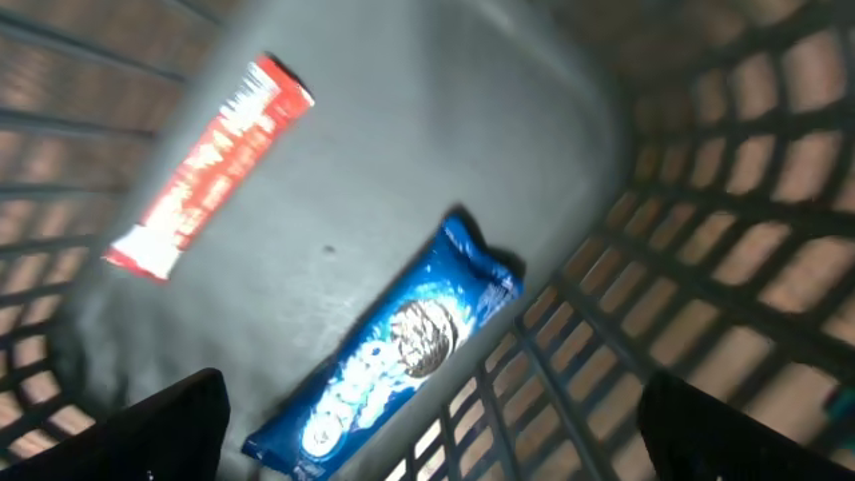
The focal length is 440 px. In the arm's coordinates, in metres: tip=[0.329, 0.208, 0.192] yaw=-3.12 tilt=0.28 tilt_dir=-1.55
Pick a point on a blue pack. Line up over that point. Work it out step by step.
Blue pack: at (458, 286)
Where the gripper would land: (429, 249)
Offset right in the picture ≈ 0.018 m
Offset up in the picture ≈ -0.020 m
Picture right, in the arm's axes = (cos(yaw), sin(yaw)) = (cos(-3.12), sin(-3.12)) = (-1.000, -0.022)
Picture up, in the arm's axes = (-sin(yaw), cos(yaw)) = (0.022, -1.000)
Move = offset right × picture right + offset up × picture up = 0.018 × (-1.000, -0.022) + (-0.020) × (0.022, -1.000) = (-0.018, 0.020) m
New position = tip + move = (0.329, 0.208) + (-0.018, 0.020) = (0.311, 0.228) m
Distance to move = √((-0.018)² + 0.020²) = 0.027 m
Lined up to begin with (within 0.02 m)? 0.027 ≥ 0.02, so no
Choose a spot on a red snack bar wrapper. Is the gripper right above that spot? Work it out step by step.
Red snack bar wrapper: at (271, 99)
Where the gripper would land: (429, 249)
Offset right in the picture ≈ -0.091 m
Offset up in the picture ≈ 0.085 m
Picture right, in the arm's axes = (cos(yaw), sin(yaw)) = (cos(-3.12), sin(-3.12)) = (-1.000, -0.022)
Picture up, in the arm's axes = (-sin(yaw), cos(yaw)) = (0.022, -1.000)
Move = offset right × picture right + offset up × picture up = -0.091 × (-1.000, -0.022) + 0.085 × (0.022, -1.000) = (0.093, -0.083) m
New position = tip + move = (0.329, 0.208) + (0.093, -0.083) = (0.422, 0.125) m
Distance to move = √(0.093² + (-0.083)²) = 0.125 m
Lined up (within 0.02 m)? 0.125 ≥ 0.02, so no
